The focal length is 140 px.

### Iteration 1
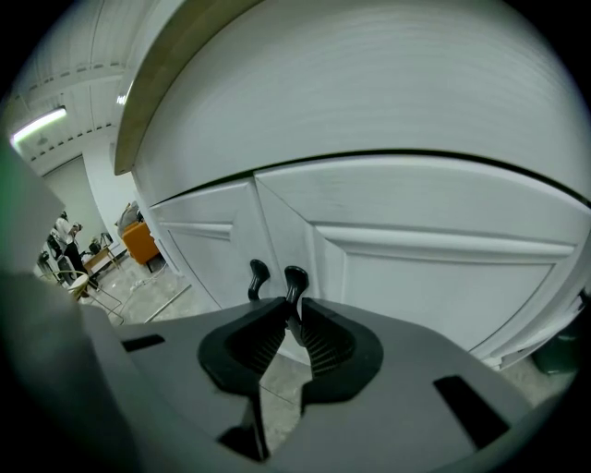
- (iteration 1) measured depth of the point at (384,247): 6 centimetres.

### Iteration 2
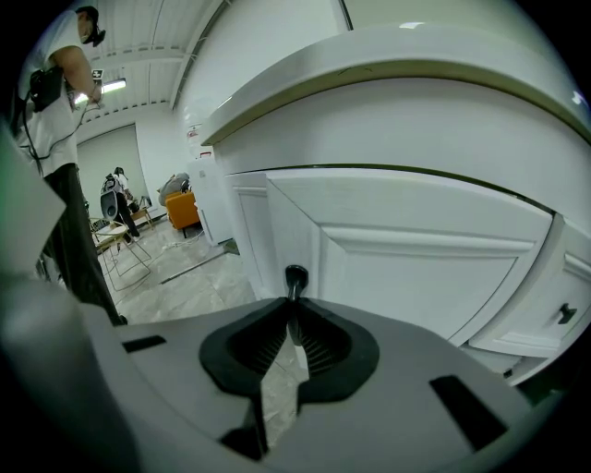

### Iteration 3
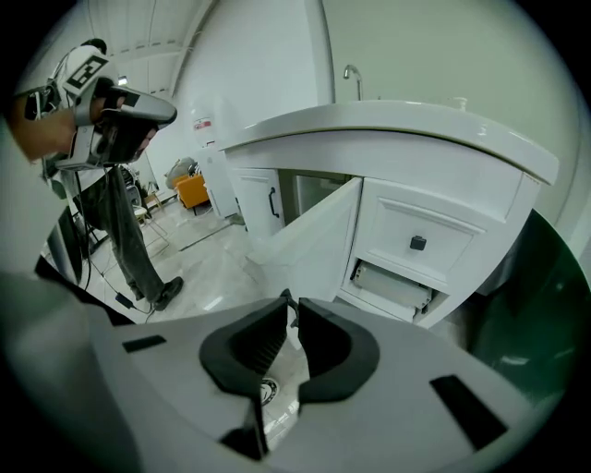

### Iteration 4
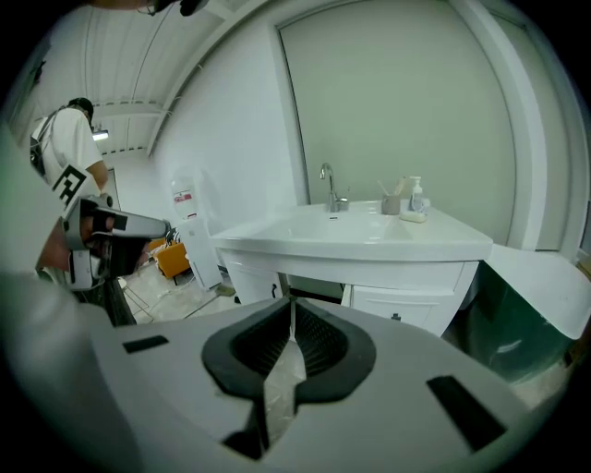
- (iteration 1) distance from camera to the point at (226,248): 13 centimetres.
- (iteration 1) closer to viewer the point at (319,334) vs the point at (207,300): The point at (319,334).
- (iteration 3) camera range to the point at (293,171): 40 centimetres.
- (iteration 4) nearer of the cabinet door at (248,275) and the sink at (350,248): The sink.
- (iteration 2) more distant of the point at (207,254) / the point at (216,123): The point at (207,254).
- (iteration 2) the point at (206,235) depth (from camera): 129 centimetres.
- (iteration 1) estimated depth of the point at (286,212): 8 centimetres.
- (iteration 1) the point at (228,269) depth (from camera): 15 centimetres.
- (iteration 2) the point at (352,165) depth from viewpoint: 15 centimetres.
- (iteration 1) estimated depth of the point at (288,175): 7 centimetres.
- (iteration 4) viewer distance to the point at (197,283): 163 centimetres.
